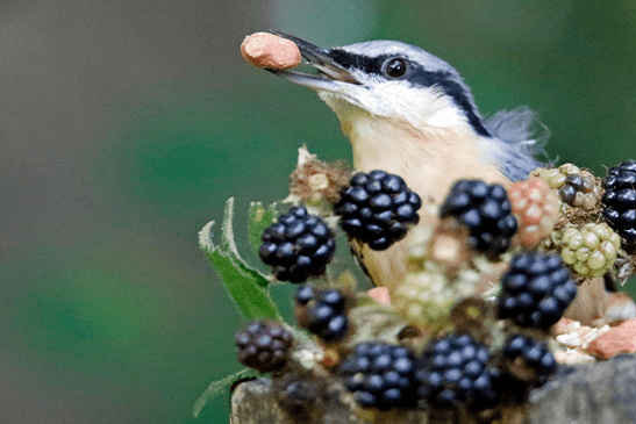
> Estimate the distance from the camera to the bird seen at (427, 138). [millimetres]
259
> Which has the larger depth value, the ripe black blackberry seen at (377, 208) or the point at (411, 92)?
point at (411, 92)
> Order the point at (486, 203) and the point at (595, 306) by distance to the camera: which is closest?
point at (486, 203)
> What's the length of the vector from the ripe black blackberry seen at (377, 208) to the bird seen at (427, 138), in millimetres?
54
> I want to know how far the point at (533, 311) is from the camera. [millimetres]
192
